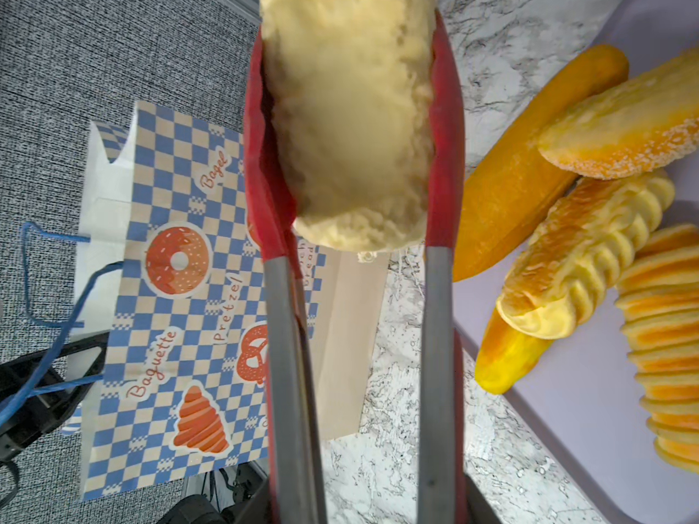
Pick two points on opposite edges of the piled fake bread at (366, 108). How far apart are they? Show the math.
Physical size ≈ 4.1 cm
Edges: (273, 108), (428, 108)
Size in the image = 428 - 273 = 155 px
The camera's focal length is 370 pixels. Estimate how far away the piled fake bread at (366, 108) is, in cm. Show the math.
Distance = focal length * physical size / size in the image = 370 * 4.1 / 155 = 9.8 cm
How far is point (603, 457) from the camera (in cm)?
28.0
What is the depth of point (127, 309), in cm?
25.1
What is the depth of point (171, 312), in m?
0.271
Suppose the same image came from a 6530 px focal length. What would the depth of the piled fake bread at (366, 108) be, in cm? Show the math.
Distance = focal length * physical size / size in the image = 6530 * 4.1 / 155 = 172.7 cm
